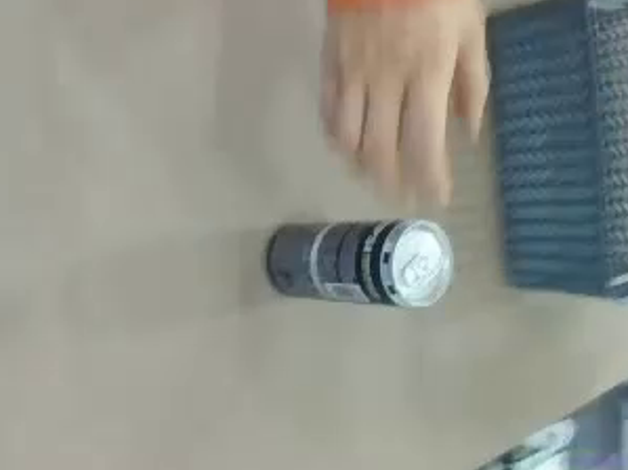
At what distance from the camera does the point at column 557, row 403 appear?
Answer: 81.0 centimetres.
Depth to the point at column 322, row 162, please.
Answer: 60.1 centimetres.
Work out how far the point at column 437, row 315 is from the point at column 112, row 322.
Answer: 31.5 centimetres.
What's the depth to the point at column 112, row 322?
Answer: 49.0 centimetres.
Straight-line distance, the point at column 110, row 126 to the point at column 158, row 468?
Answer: 23.4 centimetres.
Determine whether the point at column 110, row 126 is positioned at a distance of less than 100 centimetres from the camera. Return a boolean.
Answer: True
